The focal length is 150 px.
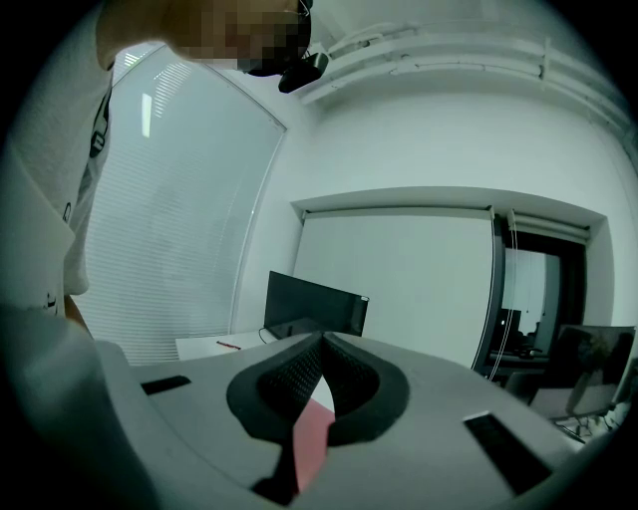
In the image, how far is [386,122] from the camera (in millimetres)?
884

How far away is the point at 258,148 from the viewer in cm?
95.2

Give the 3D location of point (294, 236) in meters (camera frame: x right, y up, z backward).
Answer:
(-0.232, 0.174, -1.308)

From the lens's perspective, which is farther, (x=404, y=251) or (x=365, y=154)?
(x=365, y=154)

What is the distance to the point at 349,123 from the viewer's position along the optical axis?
1.099 m

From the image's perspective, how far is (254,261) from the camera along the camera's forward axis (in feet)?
3.423

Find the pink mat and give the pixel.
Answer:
(312, 438)

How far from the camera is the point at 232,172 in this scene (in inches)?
33.31

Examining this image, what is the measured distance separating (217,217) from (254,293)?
591 millimetres

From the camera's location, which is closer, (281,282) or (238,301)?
(281,282)

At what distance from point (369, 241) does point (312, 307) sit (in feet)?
1.826

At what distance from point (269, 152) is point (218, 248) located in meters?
0.831

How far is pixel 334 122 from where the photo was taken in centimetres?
122.0

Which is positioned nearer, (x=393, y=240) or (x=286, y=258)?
(x=393, y=240)

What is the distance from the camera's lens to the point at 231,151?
0.809m

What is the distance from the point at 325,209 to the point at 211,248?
2.908 feet

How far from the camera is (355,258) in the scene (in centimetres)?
97.5

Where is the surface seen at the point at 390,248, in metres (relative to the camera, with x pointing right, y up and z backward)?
(0.417, 0.046, -0.857)
